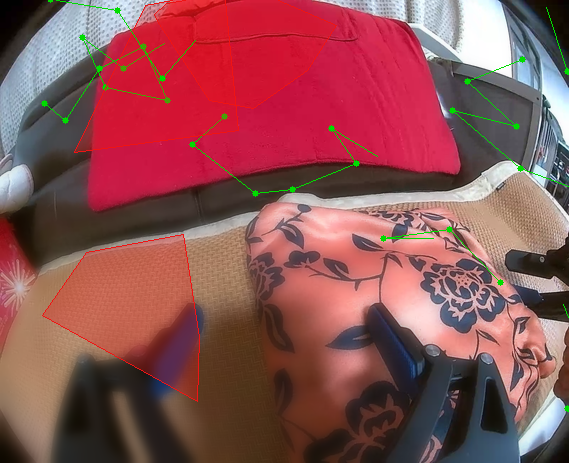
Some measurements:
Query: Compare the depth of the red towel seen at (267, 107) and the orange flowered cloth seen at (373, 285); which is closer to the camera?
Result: The orange flowered cloth.
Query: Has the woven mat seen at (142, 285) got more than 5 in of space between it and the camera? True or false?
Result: True.
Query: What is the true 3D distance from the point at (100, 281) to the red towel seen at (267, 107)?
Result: 15.0 in.
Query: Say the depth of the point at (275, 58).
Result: 12.1 in.
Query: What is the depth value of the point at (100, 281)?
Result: 8.6 in.
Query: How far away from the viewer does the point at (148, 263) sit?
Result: 9.7 in.
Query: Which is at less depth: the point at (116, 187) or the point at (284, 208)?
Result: The point at (284, 208).
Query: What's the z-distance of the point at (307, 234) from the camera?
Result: 7.0 in.
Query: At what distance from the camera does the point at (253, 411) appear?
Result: 5.0 in.
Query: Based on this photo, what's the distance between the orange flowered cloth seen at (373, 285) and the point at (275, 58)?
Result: 17.0 in.
